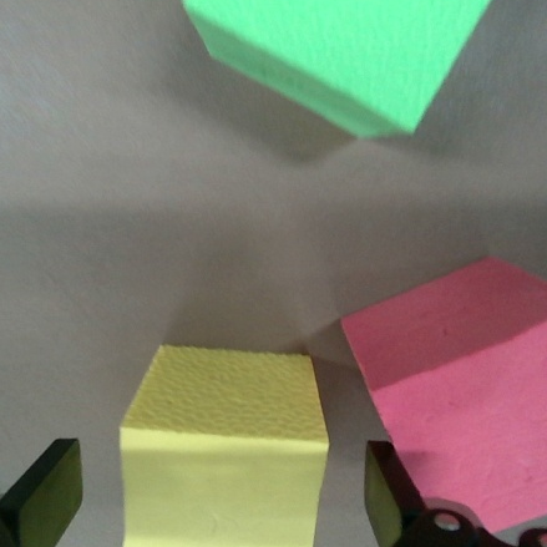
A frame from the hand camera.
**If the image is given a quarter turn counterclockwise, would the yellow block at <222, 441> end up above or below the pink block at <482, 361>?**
below

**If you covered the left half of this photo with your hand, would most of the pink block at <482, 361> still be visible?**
yes

